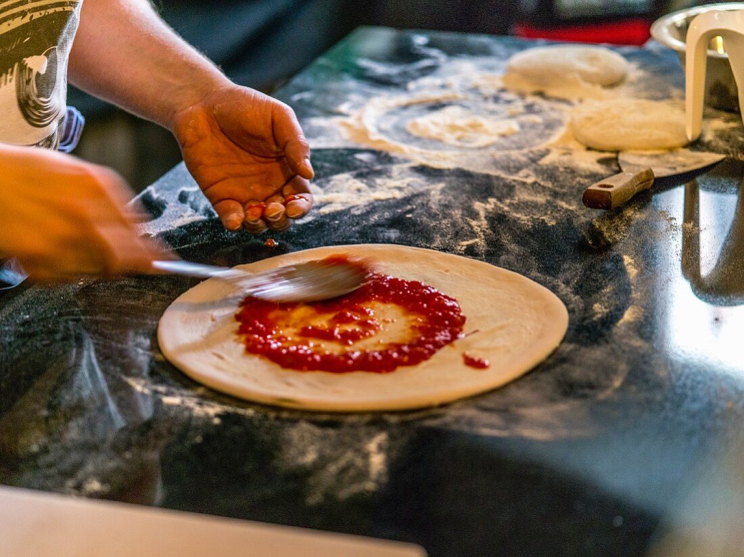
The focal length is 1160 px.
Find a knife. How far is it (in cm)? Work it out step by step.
Pixel: (644, 174)
Endpoints: (581, 198), (724, 155)
Apparent size = √((724 - 581)² + (198 - 155)²) = 149 px
Real size ≈ 14.7 cm
Distance = focal length · real size / apparent size = 1160 · 14.7 / 149 = 114.4 cm
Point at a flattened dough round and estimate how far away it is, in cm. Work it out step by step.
Pixel: (434, 380)
Endpoints: (164, 351), (565, 324)
Apparent size = √((565 - 164)² + (351 - 324)²) = 402 px
Real size ≈ 31.0 cm
Distance = focal length · real size / apparent size = 1160 · 31.0 / 402 = 89.5 cm
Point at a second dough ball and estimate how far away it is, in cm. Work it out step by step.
Pixel: (566, 71)
Endpoints: (506, 72), (629, 67)
Apparent size = √((629 - 506)² + (72 - 67)²) = 123 px
Real size ≈ 14.9 cm
Distance = focal length · real size / apparent size = 1160 · 14.9 / 123 = 140.5 cm
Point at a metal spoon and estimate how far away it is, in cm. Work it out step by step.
Pixel: (281, 279)
Endpoints: (153, 265), (361, 283)
Apparent size = √((361 - 153)² + (283 - 265)²) = 209 px
Real size ≈ 17.1 cm
Distance = focal length · real size / apparent size = 1160 · 17.1 / 209 = 94.9 cm
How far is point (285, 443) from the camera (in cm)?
81.2
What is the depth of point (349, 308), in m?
0.928
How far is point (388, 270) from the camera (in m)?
0.997
